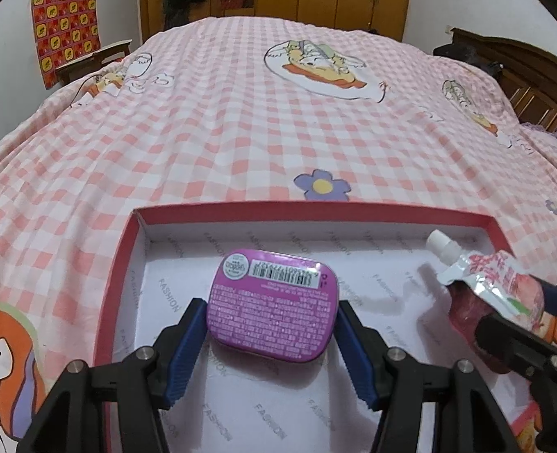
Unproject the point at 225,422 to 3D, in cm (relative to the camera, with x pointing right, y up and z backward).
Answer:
(-2.5, -9.6, -9.4)

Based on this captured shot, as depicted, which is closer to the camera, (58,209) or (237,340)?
(237,340)

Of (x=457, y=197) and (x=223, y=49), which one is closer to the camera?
(x=457, y=197)

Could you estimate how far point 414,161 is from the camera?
27.5 centimetres

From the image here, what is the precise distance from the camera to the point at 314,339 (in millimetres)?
94

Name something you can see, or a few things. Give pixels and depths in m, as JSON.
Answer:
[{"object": "pink-and-white checked bedspread", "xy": [238, 123], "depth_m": 0.272}, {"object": "flat purple rounded-rectangular tin", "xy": [273, 310], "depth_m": 0.100}, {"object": "shallow red-rimmed cardboard box", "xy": [123, 262], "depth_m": 0.116}, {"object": "white screw cap", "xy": [439, 242], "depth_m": 0.136}]

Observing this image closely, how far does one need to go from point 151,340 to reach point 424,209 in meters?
0.196

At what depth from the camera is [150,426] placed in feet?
0.133

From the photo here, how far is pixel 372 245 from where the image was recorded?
6.56 inches

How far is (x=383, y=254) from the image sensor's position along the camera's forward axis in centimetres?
16.3

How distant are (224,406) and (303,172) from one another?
7.64 inches

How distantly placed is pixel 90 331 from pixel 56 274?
0.043 meters

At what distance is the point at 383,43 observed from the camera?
622mm

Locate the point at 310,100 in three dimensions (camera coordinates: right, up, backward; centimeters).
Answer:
(5.2, 19.7, -35.5)

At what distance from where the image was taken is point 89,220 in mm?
147

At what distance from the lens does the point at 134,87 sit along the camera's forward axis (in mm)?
368

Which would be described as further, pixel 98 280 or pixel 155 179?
pixel 155 179
